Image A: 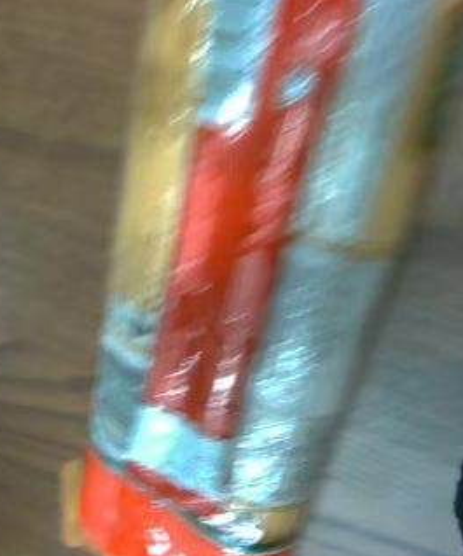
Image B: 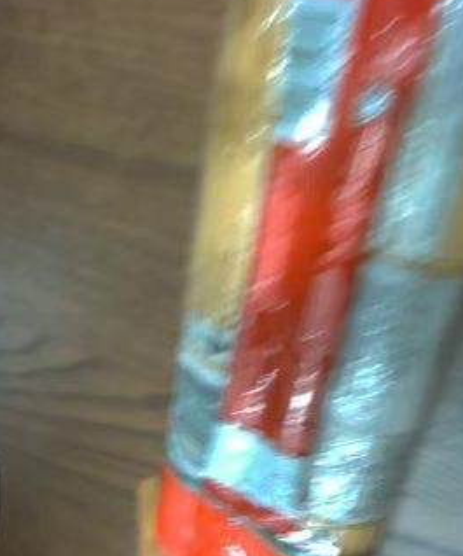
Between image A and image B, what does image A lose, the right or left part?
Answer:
Left.
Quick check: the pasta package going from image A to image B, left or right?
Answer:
Right.
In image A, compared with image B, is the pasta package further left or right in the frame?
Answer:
Left.
